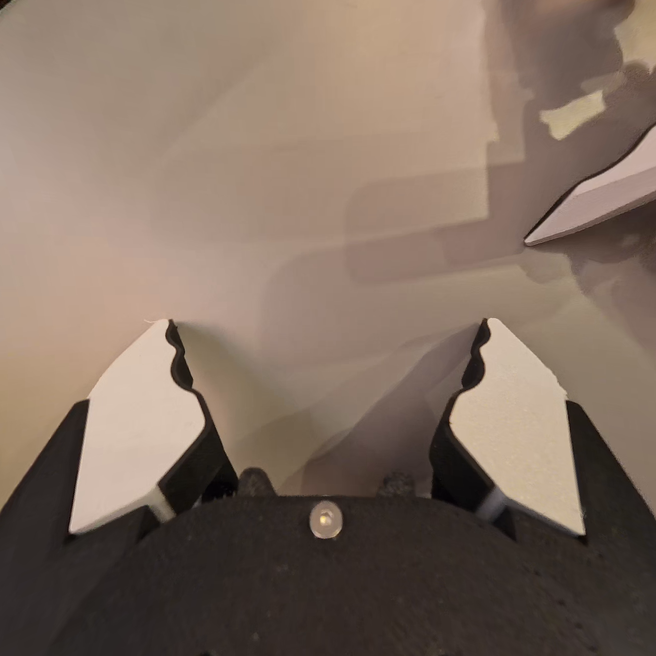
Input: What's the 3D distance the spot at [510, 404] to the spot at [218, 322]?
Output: 12.1 centimetres.
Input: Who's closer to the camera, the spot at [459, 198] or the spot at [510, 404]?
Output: The spot at [510, 404].
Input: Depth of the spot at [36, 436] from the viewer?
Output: 12.9 centimetres.
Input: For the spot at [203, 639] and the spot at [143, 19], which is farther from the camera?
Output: The spot at [143, 19].
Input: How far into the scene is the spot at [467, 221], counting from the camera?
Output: 13.7 centimetres.
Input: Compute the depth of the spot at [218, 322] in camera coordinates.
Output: 13.3 centimetres.
